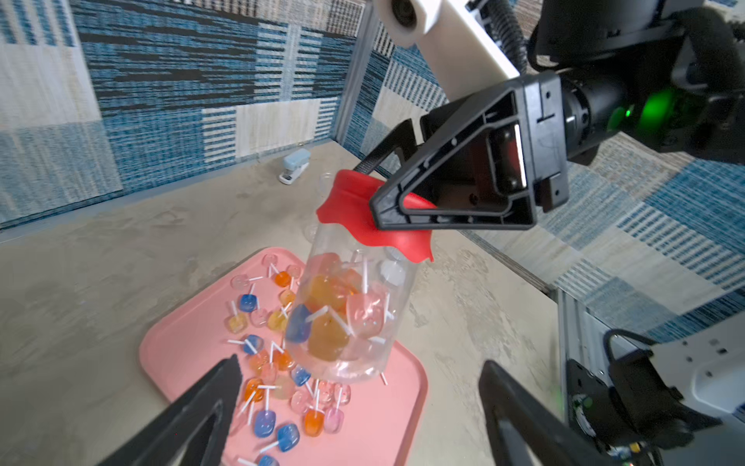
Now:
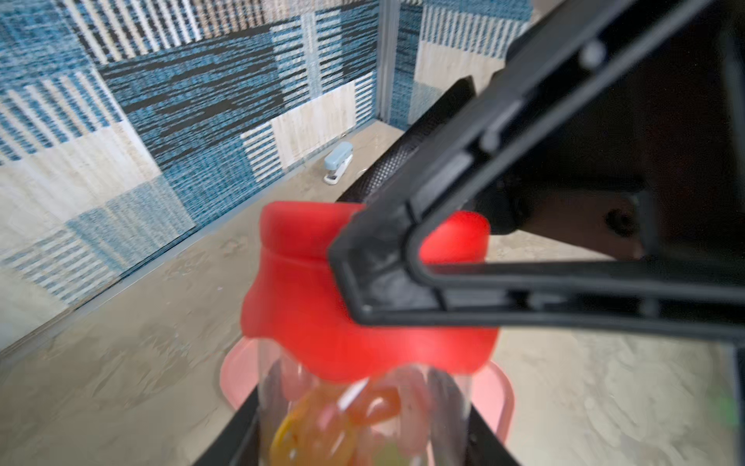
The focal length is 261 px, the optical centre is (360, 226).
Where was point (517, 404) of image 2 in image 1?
[432, 389]
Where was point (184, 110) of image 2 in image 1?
[150, 63]
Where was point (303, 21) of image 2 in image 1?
[290, 30]
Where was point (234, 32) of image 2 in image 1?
[224, 12]
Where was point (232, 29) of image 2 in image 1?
[223, 8]
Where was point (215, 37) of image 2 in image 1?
[204, 7]
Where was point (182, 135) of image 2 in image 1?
[139, 87]
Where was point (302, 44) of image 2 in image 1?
[283, 49]
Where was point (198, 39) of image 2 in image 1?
[187, 2]
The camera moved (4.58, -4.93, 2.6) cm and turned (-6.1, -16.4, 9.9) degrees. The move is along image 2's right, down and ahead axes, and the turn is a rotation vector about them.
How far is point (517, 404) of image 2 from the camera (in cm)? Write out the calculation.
In image 1: (432, 389)
Lens distortion: small, but non-square pixels can throw off triangulation
Estimated depth ≈ 30.3 cm
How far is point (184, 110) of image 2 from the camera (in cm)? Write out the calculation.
In image 1: (150, 63)
Lens distortion: small, but non-square pixels can throw off triangulation
Estimated depth ≈ 39.8 cm
